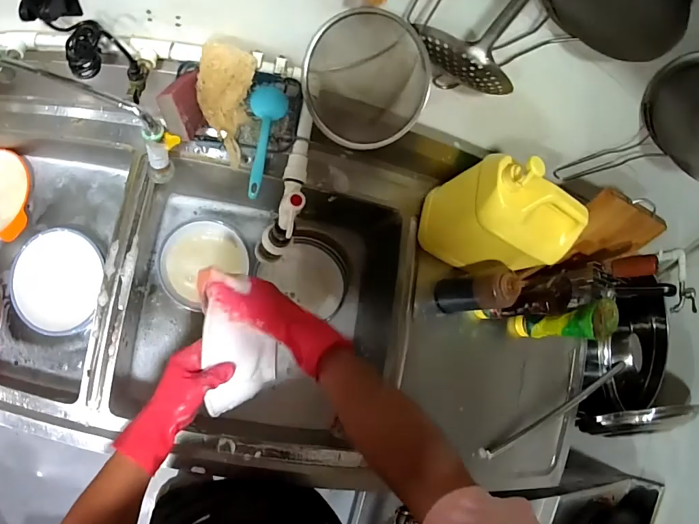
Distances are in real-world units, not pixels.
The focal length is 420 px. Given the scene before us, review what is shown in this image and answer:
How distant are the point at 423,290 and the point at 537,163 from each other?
35.2 centimetres

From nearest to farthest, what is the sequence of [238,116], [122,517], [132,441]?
[122,517]
[132,441]
[238,116]

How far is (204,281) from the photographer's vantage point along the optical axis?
545 mm

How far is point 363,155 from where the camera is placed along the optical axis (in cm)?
78.4

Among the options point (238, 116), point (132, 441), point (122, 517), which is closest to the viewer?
point (122, 517)

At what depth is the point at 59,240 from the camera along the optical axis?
99.6cm

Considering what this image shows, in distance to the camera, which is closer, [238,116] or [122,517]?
[122,517]

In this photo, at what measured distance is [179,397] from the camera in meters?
0.450

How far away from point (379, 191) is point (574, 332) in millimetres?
455

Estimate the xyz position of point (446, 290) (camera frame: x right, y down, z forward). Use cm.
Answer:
(19.1, 5.2, 80.8)

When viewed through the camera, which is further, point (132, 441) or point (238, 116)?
point (238, 116)

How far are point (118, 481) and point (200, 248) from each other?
1.820ft

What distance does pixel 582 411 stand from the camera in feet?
3.260

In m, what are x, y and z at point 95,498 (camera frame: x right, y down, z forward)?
(-0.262, 0.264, 0.343)

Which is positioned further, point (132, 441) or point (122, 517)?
point (132, 441)

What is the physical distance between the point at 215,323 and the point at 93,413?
274 mm

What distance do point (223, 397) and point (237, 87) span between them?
1.401 feet

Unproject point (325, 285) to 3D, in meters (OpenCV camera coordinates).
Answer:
(-0.054, 0.053, 0.959)

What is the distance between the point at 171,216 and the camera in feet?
2.733

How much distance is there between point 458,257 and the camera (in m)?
0.773

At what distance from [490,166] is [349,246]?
1.387 feet

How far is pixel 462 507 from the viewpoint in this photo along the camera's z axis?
310 millimetres

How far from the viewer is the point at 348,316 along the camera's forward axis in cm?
93.7
